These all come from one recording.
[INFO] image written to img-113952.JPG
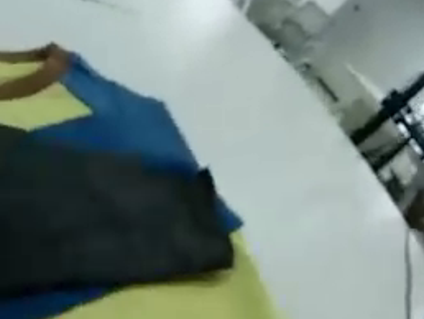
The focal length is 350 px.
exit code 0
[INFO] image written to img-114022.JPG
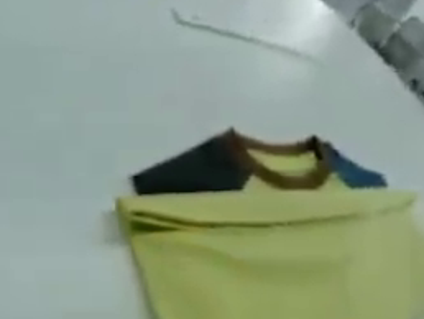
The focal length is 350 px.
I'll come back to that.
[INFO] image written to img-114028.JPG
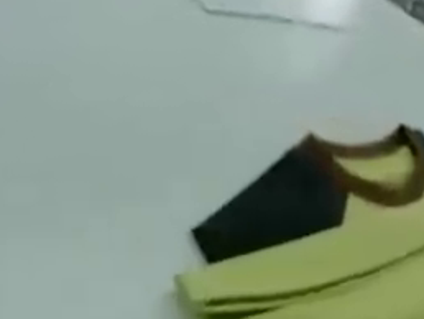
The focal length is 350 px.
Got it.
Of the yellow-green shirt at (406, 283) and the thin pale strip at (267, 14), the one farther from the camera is the thin pale strip.
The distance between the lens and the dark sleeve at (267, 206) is 194mm.
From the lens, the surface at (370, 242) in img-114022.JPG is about 327mm away.
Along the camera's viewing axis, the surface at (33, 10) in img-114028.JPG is 349mm out.
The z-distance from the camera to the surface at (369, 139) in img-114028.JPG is 281mm.
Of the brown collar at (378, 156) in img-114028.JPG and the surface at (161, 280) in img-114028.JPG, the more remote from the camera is the brown collar at (378, 156) in img-114028.JPG.
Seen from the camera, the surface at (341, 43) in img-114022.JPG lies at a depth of 854mm.
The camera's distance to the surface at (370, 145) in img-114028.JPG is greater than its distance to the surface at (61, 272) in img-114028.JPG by 124mm.
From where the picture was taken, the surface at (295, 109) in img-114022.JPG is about 456mm away.
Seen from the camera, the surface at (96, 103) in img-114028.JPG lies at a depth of 240mm.
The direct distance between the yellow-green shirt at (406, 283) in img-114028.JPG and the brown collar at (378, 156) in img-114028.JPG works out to 117mm.
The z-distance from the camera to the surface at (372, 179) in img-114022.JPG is 412mm.
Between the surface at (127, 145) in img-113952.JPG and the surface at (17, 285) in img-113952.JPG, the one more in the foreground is the surface at (17, 285) in img-113952.JPG.
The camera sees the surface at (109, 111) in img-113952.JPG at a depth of 274mm.
